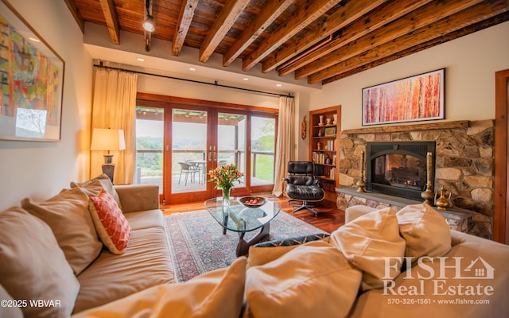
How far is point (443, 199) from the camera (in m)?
2.553
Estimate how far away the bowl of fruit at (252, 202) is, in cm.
266.2
